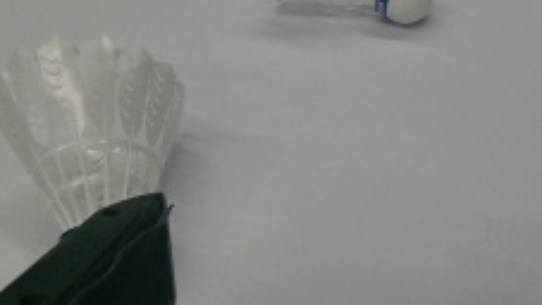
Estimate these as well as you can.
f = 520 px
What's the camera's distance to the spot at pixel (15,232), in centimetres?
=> 20.0cm.
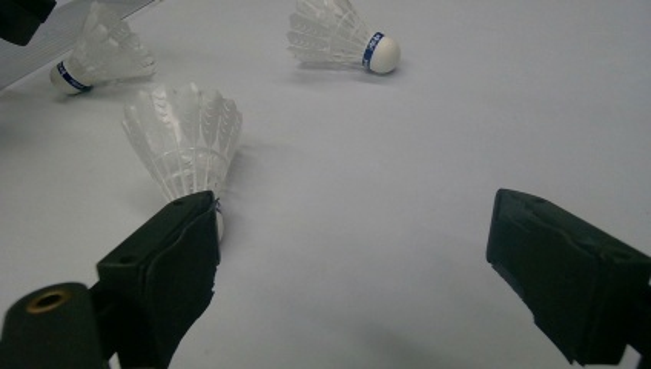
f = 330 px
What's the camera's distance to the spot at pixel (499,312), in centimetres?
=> 13.2cm.
